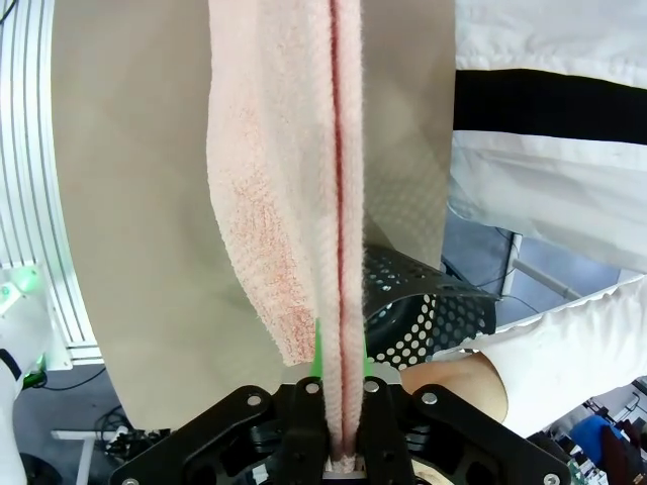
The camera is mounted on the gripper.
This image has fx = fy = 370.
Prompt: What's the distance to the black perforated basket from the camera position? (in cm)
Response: 61.5

